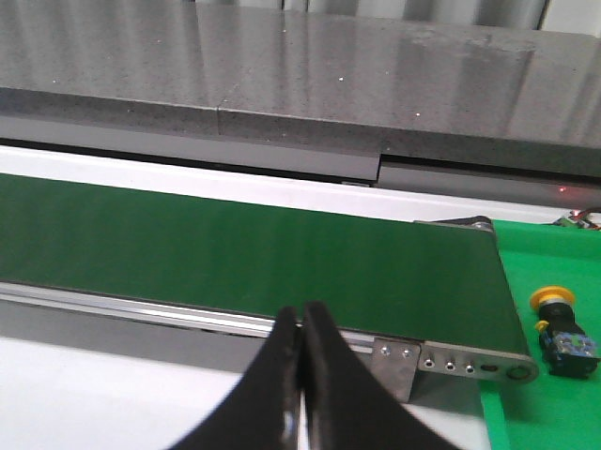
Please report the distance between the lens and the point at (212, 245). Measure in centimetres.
41.6 centimetres
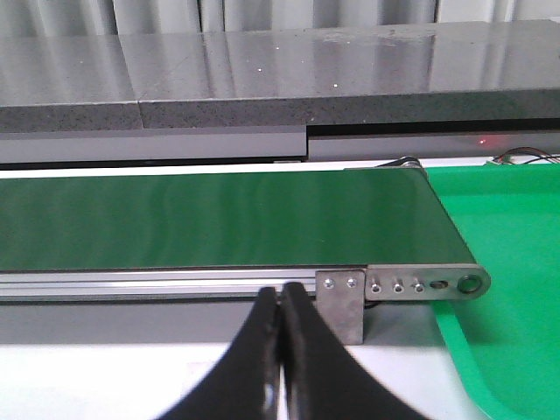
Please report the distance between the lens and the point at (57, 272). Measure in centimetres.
30.2 centimetres
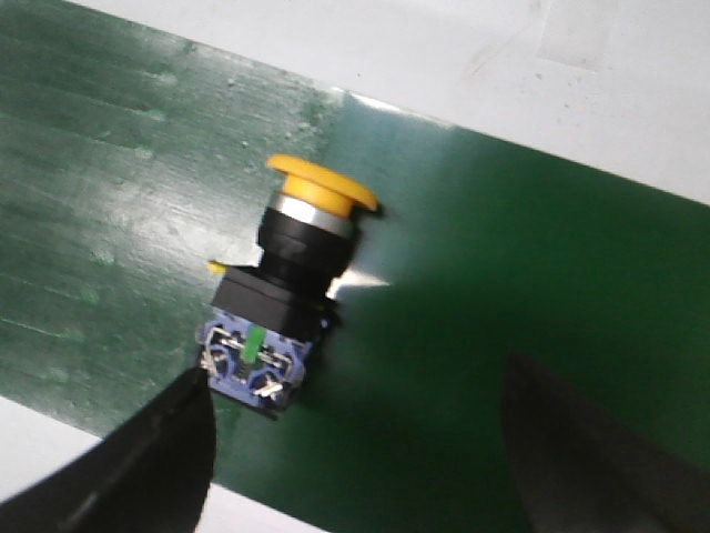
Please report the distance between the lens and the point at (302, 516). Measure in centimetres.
19.0 centimetres
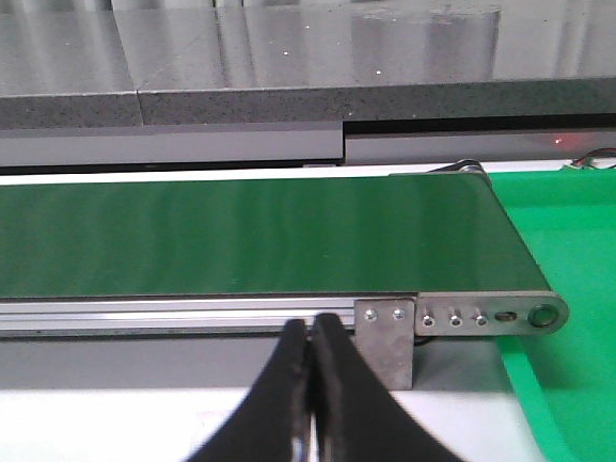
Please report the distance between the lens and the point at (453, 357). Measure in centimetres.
34.5 centimetres
